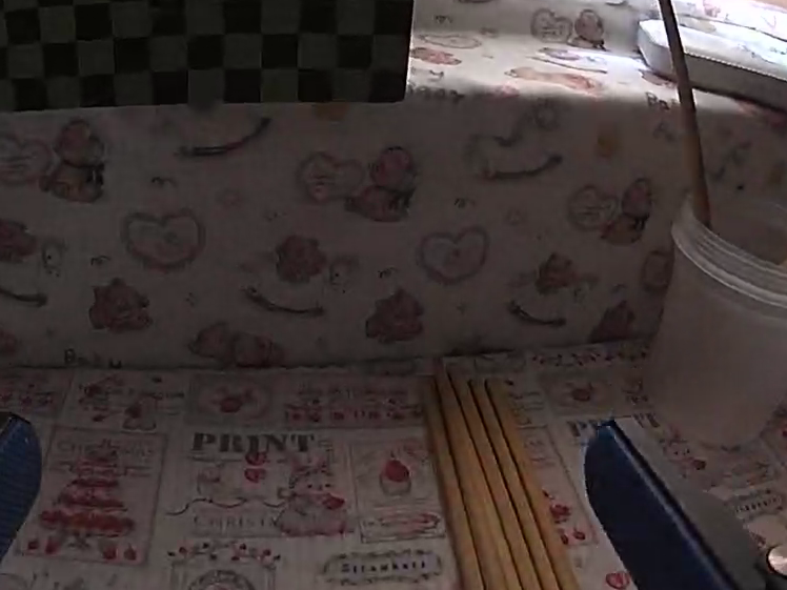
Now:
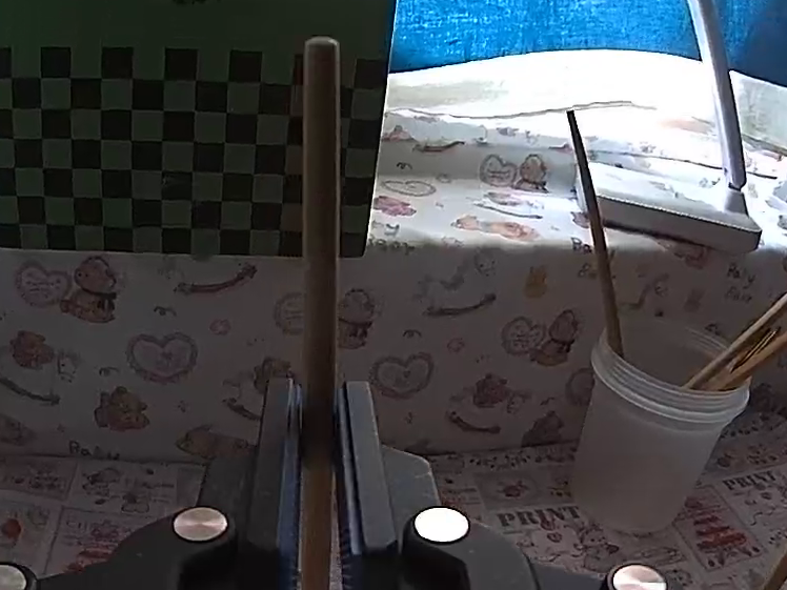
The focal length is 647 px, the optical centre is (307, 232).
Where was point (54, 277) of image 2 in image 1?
[29, 148]
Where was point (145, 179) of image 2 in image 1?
[128, 13]
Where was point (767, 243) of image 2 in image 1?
out of view
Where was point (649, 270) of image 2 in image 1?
[730, 136]
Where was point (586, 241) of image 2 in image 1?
[662, 95]
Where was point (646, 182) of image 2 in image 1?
[718, 41]
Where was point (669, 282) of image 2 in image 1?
[750, 151]
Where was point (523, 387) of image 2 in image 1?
[592, 270]
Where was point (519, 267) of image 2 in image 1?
[586, 123]
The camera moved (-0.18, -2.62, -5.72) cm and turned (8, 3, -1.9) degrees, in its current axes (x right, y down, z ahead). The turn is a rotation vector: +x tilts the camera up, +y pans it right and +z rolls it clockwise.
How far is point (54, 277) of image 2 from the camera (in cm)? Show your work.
Same point in image 1: (29, 148)
Lens distortion: too large to triangulate
Estimated depth: about 30.6 cm
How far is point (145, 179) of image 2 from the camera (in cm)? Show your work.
Same point in image 1: (128, 13)
Lens distortion: too large to triangulate
Estimated depth: about 27.3 cm
